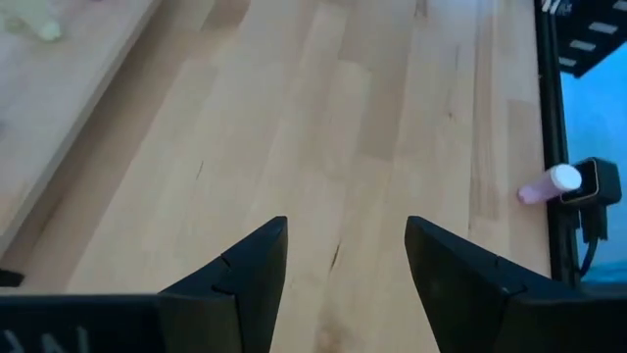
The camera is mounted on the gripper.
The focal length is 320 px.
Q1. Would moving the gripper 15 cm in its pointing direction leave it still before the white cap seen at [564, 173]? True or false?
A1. True

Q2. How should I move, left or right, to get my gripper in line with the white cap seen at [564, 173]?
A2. Easy: right.

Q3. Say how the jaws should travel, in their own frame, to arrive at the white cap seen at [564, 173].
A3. You'd move 24.0 cm to the right, 4.6 cm down and 20.4 cm forward.

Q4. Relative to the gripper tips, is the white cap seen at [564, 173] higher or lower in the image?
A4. The white cap seen at [564, 173] is higher in the image.

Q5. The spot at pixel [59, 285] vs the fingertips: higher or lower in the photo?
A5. The spot at pixel [59, 285] is lower in the photo.

